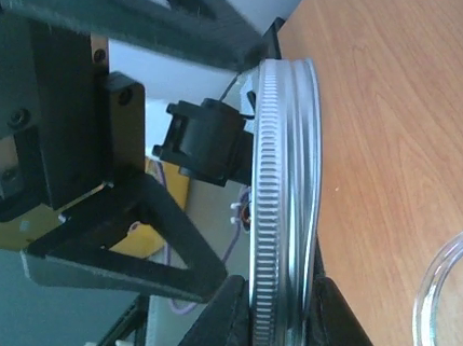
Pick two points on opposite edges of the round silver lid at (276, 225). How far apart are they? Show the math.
Physical size ≈ 1.2 cm
Opposite edges: (252, 225), (315, 227)
Size in pixels = √((315 − 252)² + (227 − 225)²) = 63 px
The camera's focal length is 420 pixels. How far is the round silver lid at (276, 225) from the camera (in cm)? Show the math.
Depth = focal length × physical size / size in pixels = 420 × 1.2 / 63 = 8.0 cm
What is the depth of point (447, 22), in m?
0.364
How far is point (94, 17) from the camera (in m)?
0.103
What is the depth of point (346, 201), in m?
0.403
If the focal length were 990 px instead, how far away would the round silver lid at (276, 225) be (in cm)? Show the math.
Depth = focal length × physical size / size in pixels = 990 × 1.2 / 63 = 18.9 cm
